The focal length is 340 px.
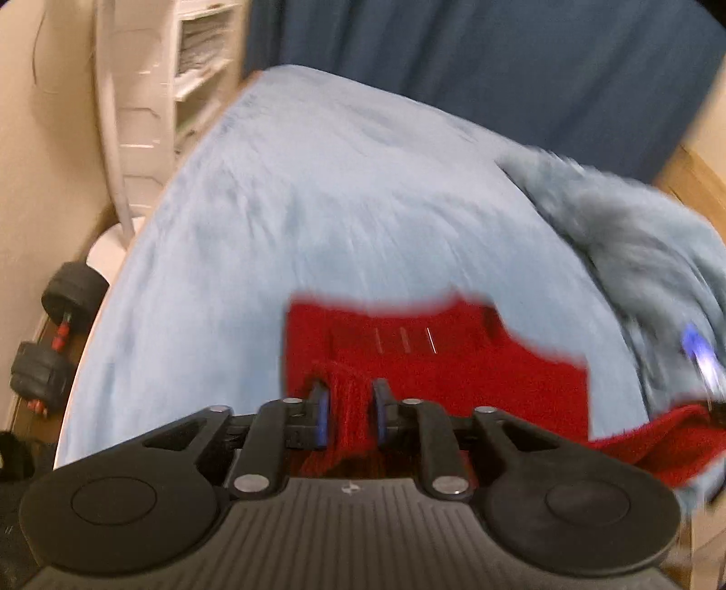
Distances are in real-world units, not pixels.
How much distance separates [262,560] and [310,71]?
129.3 centimetres

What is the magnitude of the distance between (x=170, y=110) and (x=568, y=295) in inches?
42.85

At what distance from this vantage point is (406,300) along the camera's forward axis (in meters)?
0.490

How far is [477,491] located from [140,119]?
103.0 centimetres

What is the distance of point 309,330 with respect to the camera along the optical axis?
38.7 centimetres

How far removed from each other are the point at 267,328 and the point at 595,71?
5.018 ft

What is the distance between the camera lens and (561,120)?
3.500 ft

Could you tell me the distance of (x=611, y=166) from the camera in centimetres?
116.4

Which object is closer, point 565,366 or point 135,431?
point 135,431

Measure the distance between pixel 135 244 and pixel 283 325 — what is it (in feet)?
0.839

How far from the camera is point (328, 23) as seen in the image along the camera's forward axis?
873 mm

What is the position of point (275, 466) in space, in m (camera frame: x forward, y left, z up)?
(0.064, 0.017, -0.035)

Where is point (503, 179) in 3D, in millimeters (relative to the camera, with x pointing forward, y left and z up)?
(924, -462, 376)

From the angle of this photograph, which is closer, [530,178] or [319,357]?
[319,357]

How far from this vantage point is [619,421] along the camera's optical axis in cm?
47.0

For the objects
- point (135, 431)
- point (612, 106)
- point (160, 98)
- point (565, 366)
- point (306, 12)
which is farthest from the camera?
point (612, 106)

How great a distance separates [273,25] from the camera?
866 millimetres

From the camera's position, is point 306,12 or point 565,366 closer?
point 565,366

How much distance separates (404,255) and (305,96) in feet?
2.141

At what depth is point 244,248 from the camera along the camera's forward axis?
1.490ft

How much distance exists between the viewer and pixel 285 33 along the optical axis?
896 mm

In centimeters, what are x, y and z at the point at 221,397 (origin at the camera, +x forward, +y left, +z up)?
(32.3, 14.0, -10.2)

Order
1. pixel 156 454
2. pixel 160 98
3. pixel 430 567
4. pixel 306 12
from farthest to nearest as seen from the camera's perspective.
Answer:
pixel 306 12 > pixel 160 98 > pixel 156 454 > pixel 430 567
